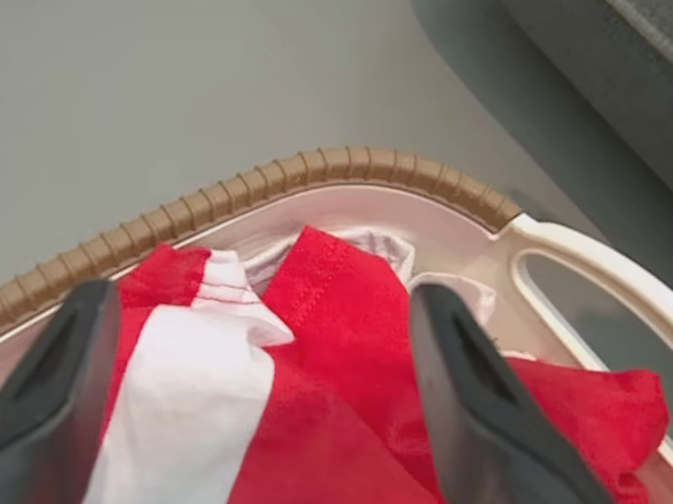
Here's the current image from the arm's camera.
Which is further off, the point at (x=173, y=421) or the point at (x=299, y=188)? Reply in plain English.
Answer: Looks like the point at (x=299, y=188).
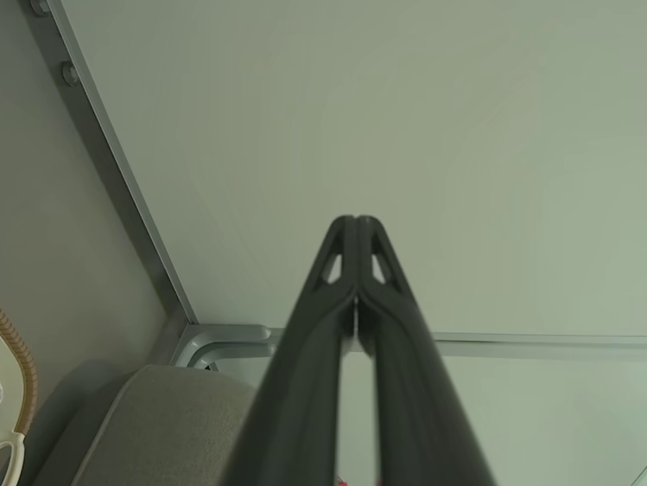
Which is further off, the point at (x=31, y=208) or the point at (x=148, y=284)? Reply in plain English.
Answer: Looks like the point at (x=148, y=284).
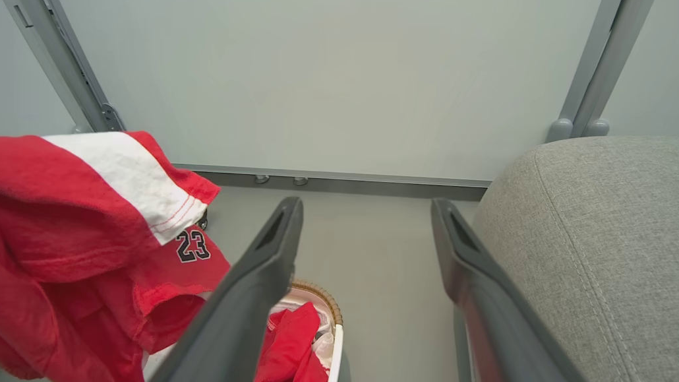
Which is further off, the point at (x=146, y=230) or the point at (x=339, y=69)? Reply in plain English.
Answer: Looks like the point at (x=339, y=69).
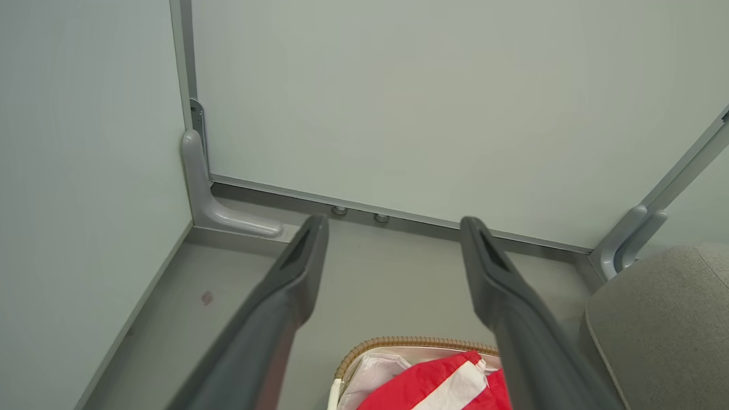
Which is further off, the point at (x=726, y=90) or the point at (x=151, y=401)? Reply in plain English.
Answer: Looks like the point at (x=726, y=90).
